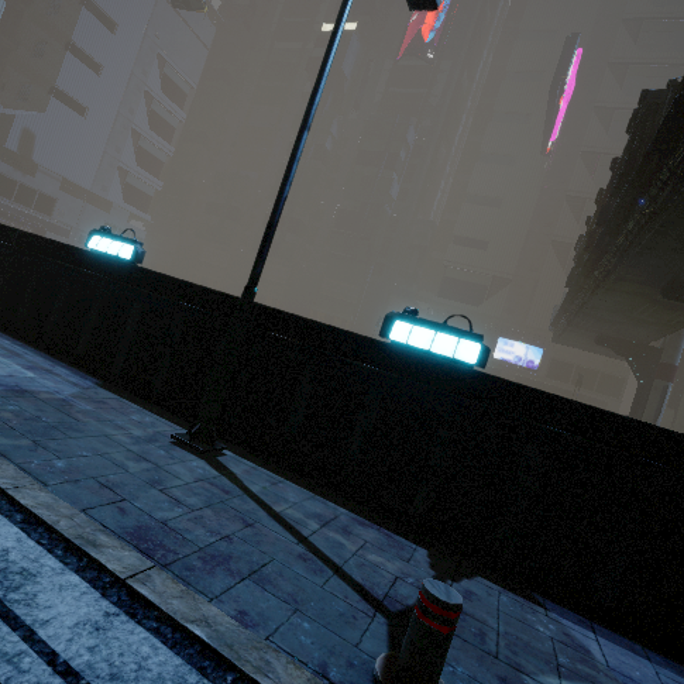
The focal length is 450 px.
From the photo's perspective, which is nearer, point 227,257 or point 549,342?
point 549,342

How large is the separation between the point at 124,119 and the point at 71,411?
234 ft

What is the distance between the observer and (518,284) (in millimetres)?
59715

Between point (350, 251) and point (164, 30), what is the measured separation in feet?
141

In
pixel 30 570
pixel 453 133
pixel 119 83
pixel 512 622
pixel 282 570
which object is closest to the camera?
pixel 30 570

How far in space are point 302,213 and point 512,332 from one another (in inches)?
1350

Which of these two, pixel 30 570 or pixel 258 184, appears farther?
pixel 258 184

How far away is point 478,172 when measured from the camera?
63.1m

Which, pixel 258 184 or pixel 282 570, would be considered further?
pixel 258 184

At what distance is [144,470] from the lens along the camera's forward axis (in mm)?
4319

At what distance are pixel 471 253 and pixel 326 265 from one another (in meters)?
20.9

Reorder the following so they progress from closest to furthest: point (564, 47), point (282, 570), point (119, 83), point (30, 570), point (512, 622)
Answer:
point (30, 570), point (282, 570), point (512, 622), point (564, 47), point (119, 83)

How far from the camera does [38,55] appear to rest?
54.1 m

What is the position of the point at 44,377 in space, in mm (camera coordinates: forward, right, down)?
(6199, -4324, 502)

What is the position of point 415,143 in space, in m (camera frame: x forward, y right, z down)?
(66.64, 10.51, -29.46)

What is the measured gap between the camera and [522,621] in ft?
13.6

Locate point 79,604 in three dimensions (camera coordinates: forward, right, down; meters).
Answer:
(2.36, -1.41, 1.40)

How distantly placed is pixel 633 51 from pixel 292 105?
47.7 m

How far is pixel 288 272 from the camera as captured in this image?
70.1m

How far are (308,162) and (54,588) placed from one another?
2832 inches

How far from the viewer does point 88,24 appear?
53.1 m

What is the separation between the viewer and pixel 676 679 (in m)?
4.14

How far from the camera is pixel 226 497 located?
14.5 ft
